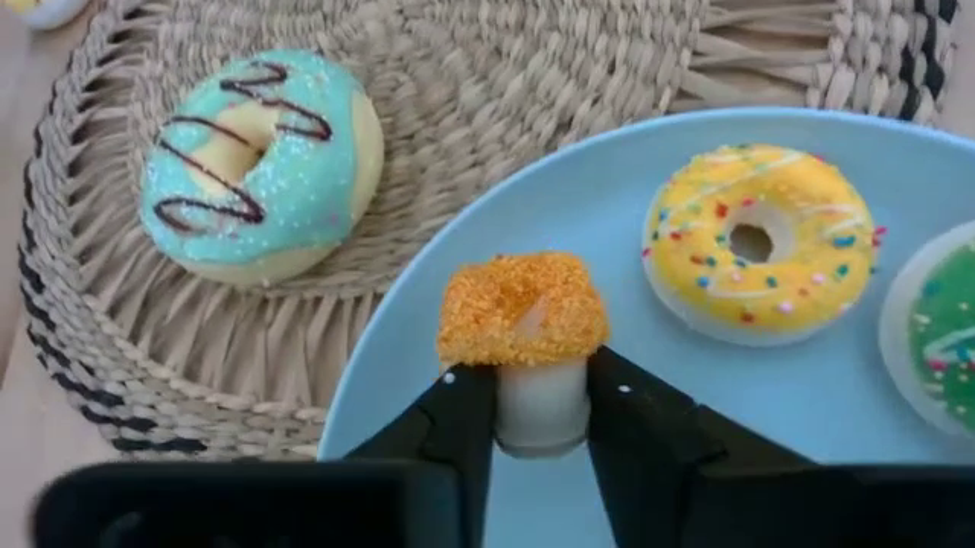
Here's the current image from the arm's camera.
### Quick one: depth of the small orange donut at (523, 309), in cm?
Roughly 10.0 cm

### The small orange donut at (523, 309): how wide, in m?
Roughly 0.034 m

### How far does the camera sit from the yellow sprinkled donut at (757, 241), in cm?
Roughly 11.0 cm

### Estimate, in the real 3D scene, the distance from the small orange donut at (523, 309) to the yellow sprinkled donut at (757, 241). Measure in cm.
Roughly 5.6 cm

